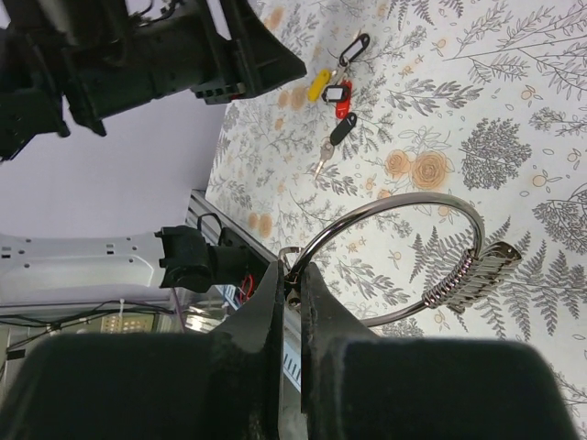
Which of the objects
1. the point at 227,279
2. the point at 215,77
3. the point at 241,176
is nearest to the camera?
the point at 215,77

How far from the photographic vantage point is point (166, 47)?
282mm

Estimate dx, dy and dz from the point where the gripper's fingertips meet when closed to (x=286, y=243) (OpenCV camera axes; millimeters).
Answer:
(-14, 9, 372)

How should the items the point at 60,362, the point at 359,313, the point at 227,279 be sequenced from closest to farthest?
1. the point at 60,362
2. the point at 359,313
3. the point at 227,279

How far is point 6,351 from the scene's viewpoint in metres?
0.691

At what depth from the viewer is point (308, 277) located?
12.3 centimetres

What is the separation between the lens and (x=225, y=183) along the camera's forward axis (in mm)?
695

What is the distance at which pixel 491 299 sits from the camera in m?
0.293

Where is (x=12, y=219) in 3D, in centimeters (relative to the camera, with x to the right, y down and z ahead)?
(-52.4, -0.9, 65.3)

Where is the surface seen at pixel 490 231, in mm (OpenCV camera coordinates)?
(162, 6, 298)

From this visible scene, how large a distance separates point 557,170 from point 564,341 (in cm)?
12.3

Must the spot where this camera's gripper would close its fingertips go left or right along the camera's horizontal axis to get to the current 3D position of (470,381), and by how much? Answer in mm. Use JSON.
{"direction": "right", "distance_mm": 16}

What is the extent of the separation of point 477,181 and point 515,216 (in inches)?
1.78

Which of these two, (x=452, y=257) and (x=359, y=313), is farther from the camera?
(x=359, y=313)

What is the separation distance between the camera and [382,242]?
386 mm

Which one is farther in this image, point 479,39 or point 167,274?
point 167,274

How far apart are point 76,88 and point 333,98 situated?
0.297m

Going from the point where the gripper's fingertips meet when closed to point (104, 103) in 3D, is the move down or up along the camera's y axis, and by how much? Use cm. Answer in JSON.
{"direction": "up", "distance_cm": 11.0}

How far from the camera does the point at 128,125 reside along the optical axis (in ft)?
2.301

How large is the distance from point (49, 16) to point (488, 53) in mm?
337

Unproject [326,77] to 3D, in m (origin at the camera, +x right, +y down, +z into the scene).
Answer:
(0.040, -0.196, 0.479)

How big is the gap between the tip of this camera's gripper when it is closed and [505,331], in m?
0.222

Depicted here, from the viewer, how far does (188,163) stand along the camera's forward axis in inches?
31.38

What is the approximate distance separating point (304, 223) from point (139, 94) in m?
0.270

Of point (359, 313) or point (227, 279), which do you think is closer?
point (359, 313)

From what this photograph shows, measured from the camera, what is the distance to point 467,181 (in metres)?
0.318

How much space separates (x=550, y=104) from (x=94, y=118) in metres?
0.350
